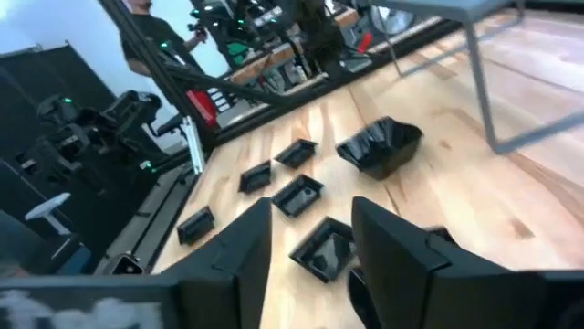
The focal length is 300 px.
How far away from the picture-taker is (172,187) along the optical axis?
11.393ft

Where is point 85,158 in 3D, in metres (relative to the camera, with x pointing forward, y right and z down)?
(0.666, -0.463, -0.011)

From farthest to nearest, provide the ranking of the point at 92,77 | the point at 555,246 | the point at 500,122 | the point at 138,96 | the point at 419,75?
1. the point at 92,77
2. the point at 138,96
3. the point at 419,75
4. the point at 500,122
5. the point at 555,246

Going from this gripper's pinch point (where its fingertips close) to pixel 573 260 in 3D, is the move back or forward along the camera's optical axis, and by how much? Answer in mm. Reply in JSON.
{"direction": "forward", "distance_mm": 90}

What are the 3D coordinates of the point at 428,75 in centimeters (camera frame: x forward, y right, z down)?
(52.1, 24.5, -15.5)

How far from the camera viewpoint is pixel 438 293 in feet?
0.195

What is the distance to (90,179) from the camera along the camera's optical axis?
688mm

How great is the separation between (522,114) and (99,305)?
418 mm

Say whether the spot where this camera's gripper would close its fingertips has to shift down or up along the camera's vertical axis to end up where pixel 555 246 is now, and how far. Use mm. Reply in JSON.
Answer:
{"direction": "down", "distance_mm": 41}

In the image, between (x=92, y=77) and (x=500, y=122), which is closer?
(x=500, y=122)

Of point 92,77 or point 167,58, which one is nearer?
point 167,58

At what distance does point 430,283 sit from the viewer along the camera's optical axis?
0.203ft

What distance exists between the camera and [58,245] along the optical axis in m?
1.567

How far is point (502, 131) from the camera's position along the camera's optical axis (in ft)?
1.075

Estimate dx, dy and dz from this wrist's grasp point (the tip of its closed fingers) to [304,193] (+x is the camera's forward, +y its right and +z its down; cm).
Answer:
(29.1, 0.9, 2.1)

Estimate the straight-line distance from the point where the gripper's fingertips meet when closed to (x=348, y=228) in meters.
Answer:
0.212

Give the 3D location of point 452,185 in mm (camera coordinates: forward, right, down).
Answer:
(300, 165, 23)

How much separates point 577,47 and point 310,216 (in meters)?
0.406

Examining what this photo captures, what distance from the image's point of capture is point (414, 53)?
0.627 meters

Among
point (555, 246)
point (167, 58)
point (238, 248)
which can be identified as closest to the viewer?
point (238, 248)

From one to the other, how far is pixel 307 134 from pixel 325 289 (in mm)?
344

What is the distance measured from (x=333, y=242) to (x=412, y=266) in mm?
244

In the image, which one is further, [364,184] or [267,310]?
[364,184]

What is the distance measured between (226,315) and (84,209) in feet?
11.089

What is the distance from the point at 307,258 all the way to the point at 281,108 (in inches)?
19.29

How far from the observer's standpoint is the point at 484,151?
0.316m

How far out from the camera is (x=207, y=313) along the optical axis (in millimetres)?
41
